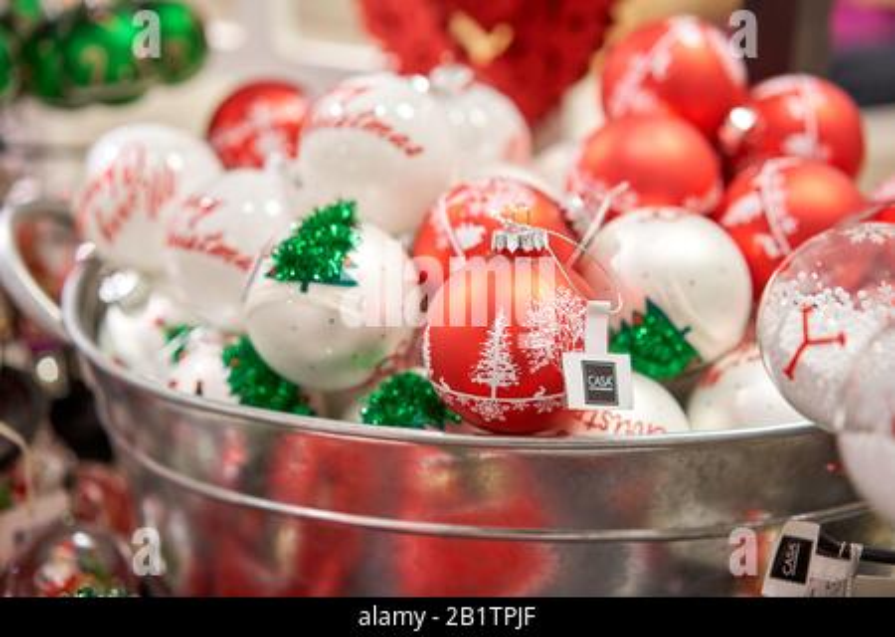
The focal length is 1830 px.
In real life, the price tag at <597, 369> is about 0.047 metres long.
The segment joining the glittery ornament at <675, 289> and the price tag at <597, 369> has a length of 0.113 metres.
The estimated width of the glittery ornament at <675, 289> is 0.079 metres.
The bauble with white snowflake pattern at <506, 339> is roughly 0.090 metres across.
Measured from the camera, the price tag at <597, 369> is 0.795 metres away.
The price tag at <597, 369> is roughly 0.028 metres across.
